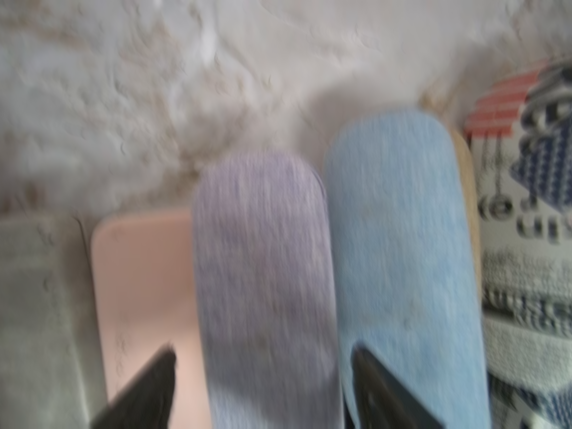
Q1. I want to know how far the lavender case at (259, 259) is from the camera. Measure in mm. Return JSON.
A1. {"answer_mm": 89}

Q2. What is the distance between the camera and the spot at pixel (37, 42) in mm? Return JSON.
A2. {"answer_mm": 140}

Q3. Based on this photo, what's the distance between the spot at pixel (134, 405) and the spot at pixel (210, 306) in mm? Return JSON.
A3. {"answer_mm": 36}

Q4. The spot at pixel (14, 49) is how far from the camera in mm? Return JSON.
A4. {"answer_mm": 139}

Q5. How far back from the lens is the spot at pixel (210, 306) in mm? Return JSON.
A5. {"answer_mm": 91}

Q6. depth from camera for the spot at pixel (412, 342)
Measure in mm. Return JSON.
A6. {"answer_mm": 103}

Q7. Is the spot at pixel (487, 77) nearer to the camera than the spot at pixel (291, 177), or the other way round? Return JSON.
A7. {"answer": "spot at pixel (291, 177)"}

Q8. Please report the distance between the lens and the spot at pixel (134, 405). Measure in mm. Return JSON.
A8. {"answer_mm": 61}

